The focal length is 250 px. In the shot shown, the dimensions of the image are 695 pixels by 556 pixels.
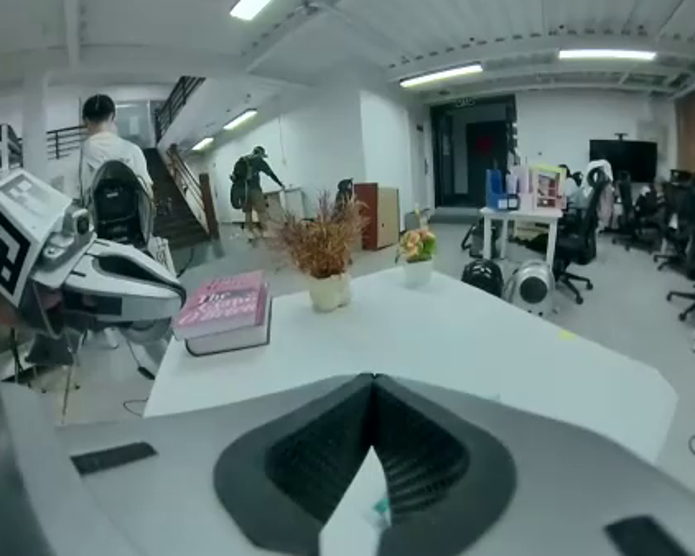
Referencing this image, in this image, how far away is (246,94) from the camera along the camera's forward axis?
3599 millimetres

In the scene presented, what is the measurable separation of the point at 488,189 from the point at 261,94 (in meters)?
4.214

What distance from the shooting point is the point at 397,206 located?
3675 millimetres

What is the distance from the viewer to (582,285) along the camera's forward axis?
173.2cm

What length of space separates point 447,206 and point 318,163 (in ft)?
9.042

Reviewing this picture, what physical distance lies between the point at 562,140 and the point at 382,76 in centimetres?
312.4

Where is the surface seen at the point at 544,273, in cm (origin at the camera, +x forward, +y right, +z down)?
(133.9, 127.6, -0.7)

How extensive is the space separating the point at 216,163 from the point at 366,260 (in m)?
4.548

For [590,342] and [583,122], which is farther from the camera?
[583,122]

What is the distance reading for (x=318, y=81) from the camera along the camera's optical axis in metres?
3.158

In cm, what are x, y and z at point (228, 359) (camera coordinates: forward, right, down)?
(42.7, -21.6, 14.8)

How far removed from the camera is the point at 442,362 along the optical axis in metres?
0.357

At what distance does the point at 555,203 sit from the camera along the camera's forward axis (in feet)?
4.890

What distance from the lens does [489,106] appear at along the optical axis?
3.507 meters

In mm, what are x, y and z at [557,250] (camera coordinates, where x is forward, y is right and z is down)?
(1634, 1723, -198)

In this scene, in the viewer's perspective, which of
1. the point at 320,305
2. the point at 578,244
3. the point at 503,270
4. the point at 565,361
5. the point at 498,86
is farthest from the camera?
the point at 498,86

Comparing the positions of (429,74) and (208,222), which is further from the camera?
(208,222)

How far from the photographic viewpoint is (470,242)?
325.2 centimetres

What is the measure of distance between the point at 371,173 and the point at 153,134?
5.898 meters

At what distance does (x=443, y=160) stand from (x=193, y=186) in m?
5.424

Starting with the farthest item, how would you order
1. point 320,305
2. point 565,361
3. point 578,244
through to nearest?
point 578,244 → point 320,305 → point 565,361

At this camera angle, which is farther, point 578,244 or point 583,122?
point 583,122

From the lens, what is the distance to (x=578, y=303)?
59.66 inches
